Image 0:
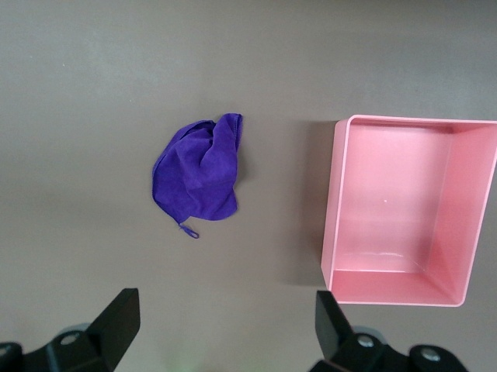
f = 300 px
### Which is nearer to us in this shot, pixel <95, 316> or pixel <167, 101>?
Pixel <167, 101> is nearer the lens.

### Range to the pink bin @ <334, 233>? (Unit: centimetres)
It's roughly 49.9 cm from the lens.

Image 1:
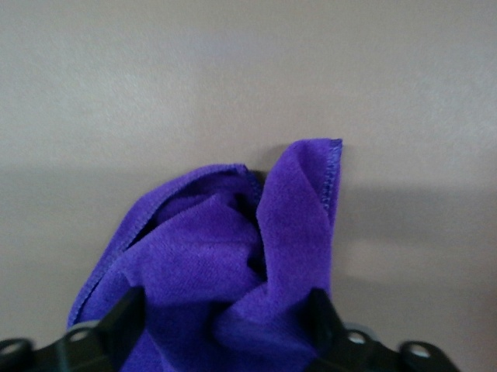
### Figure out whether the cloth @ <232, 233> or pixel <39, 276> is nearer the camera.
The cloth @ <232, 233> is closer to the camera.

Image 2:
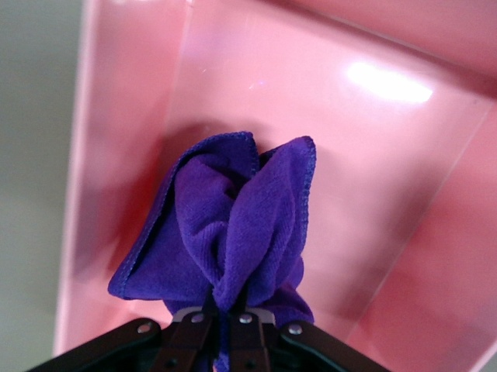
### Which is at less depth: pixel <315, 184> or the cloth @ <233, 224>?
The cloth @ <233, 224> is nearer the lens.

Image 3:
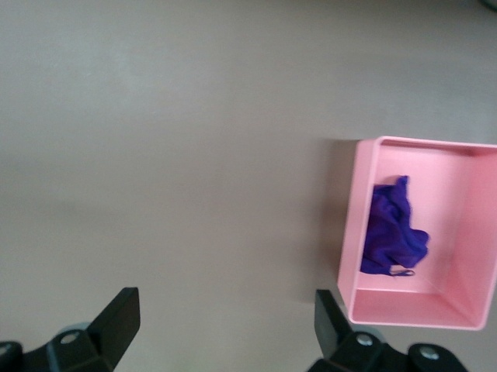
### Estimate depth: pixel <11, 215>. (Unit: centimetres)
Close to 57.0 cm.

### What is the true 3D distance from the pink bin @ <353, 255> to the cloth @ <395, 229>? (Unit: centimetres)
About 8.6 cm apart.

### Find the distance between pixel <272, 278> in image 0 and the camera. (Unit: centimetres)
It's about 62.2 cm away.

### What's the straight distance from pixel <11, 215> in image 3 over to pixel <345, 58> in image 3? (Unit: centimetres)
My estimate is 68.6 cm.

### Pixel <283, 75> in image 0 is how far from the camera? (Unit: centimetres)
The camera is 53.1 cm from pixel <283, 75> in image 0.

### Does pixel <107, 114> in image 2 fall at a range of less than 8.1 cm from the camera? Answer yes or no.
no

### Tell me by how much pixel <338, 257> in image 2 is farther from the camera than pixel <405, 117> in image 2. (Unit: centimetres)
Looks like 4.8 cm.

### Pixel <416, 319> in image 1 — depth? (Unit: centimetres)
Roughly 17.7 cm from the viewpoint.

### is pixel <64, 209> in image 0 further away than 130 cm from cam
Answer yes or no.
no

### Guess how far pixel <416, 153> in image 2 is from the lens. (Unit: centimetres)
It's about 22.4 cm away.

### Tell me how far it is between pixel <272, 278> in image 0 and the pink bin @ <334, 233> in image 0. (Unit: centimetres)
Just about 19.1 cm.

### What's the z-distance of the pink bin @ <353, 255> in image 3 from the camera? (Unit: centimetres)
Roughly 52.3 cm.

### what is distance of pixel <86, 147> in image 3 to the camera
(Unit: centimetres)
Looks like 54.8 cm.

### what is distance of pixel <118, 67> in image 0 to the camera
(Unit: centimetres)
52.8 cm or so.

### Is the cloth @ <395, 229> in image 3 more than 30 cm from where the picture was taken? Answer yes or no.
yes

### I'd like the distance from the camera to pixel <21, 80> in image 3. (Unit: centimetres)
The camera is 52.4 cm from pixel <21, 80> in image 3.

